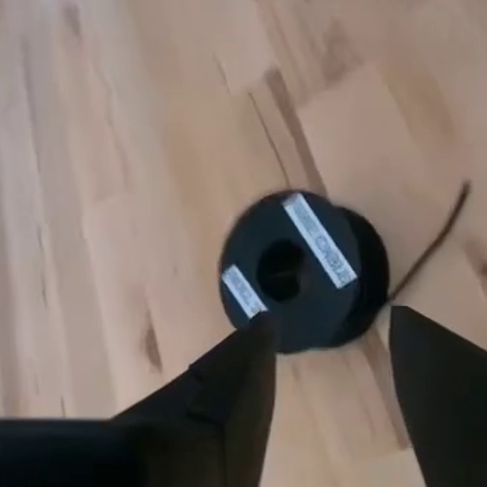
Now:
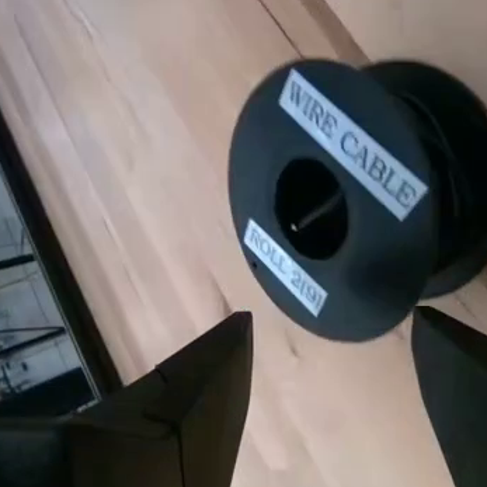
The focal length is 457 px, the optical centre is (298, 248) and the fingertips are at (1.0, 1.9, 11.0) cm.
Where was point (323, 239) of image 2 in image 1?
[280, 290]
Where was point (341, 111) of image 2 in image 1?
[321, 224]
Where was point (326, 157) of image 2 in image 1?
[305, 246]
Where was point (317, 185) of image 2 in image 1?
[287, 258]
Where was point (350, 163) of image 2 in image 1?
[319, 253]
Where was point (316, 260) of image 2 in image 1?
[274, 300]
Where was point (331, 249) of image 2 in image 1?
[286, 296]
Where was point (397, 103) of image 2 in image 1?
[352, 231]
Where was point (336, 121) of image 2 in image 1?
[317, 228]
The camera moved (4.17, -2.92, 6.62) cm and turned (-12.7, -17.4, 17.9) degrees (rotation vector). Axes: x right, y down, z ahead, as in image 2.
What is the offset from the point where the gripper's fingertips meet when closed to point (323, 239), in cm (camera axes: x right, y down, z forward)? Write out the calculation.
In image 1: (280, 290)
Lens distortion: small
With the camera's turn undone = (280, 290) rotated by (12.7, 17.4, -17.9) degrees = (418, 170)
Disparity in x = 418 - 323 = 95 px
Pixels from centre = 418 - 298 = 120 px
Depth = (focal length * move right - pixels from centre * move ahead) / disparity = (457 * 4.17 - 120 * 6.62) / 95 = (1905.69 - 794.4) / 95 = 1111.29 / 95 = 11.7 cm
Right of the camera = (x - centre x) * depth / focal length = (323 - 298) * 11.7 / 457 = 0.6 cm
Down from the camera = (y - centre y) * depth / focal length = (239 - 248) * 11.7 / 457 = -0.2 cm
Offset = (right, down, depth) - fingertips = (0.6, -0.2, 11.7) - (1.0, 1.9, 11.0) = (-0.4, -2.1, 0.7) cm
Is that point where the fingertips would close? no
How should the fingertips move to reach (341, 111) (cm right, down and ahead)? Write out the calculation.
In image 1: (321, 224)
Lens distortion: small
With the camera's turn undone = (321, 224) rotated by (12.7, 17.4, -17.9) degrees = (442, 86)
Disparity in x = 442 - 341 = 101 px
Pixels from centre = 442 - 298 = 144 px
Depth = (focal length * move right - pixels from centre * move ahead) / disparity = (457 * 4.17 - 144 * 6.62) / 101 = (1905.69 - 953.28) / 101 = 952.41 / 101 = 9.4 cm
Right of the camera = (x - centre x) * depth / focal length = (341 - 298) * 9.4 / 457 = 0.9 cm
Down from the camera = (y - centre y) * depth / focal length = (111 - 248) * 9.4 / 457 = -2.8 cm
Offset = (right, down, depth) - fingertips = (0.9, -2.8, 9.4) - (1.0, 1.9, 11.0) = (-0.1, -4.7, -1.6) cm
Is that point where the fingertips would close? no
